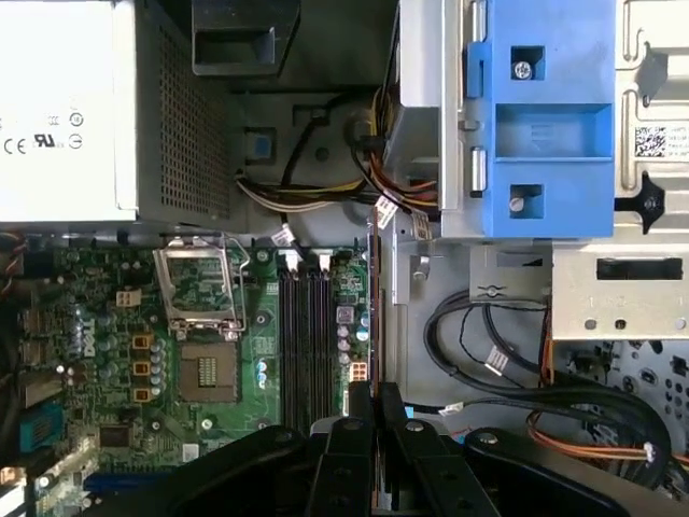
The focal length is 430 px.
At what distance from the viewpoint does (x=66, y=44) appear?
0.15 m

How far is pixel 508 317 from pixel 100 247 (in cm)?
29.1

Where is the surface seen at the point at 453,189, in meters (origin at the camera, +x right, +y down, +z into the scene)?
(0.035, -0.024, 0.138)

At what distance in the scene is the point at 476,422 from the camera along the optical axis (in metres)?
0.30

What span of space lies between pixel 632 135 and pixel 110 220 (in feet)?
0.59

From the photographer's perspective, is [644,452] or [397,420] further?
[644,452]

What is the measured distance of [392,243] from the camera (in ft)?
0.97

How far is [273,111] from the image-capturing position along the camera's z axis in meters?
0.30

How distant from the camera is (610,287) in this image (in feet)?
0.47

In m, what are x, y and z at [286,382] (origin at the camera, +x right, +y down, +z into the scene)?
(-0.040, 0.081, 0.287)

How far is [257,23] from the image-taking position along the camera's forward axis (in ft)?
0.48

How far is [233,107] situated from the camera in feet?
0.88

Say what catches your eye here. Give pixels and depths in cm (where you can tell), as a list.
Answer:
- ram (373,291)
- motherboard (109,322): 28.7 cm

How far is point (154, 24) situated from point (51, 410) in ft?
0.87

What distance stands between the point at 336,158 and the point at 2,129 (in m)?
0.19

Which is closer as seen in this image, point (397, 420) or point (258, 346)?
point (397, 420)

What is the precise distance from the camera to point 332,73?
25.9 cm

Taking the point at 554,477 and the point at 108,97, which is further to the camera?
the point at 108,97
